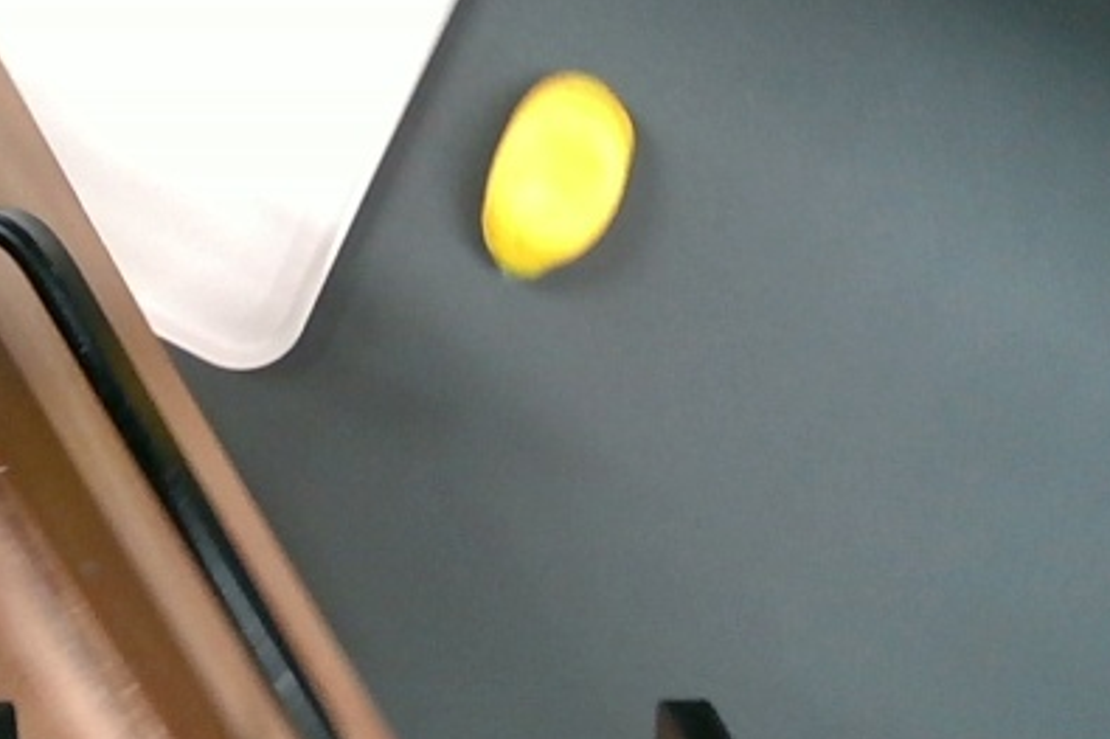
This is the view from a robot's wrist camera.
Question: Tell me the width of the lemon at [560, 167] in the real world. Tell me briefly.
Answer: My estimate is 5.3 cm.

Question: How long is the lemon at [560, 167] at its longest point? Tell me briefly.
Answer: I'd put the lemon at [560, 167] at 8.5 cm.

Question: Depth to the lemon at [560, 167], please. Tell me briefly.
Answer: That's 43.1 cm.

